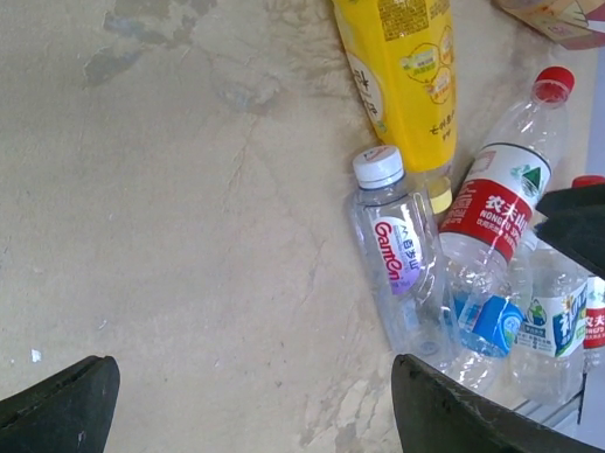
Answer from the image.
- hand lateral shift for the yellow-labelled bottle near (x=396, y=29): right 3.0 in
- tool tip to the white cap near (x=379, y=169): 8.6 in
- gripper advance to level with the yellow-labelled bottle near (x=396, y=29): 8.8 in
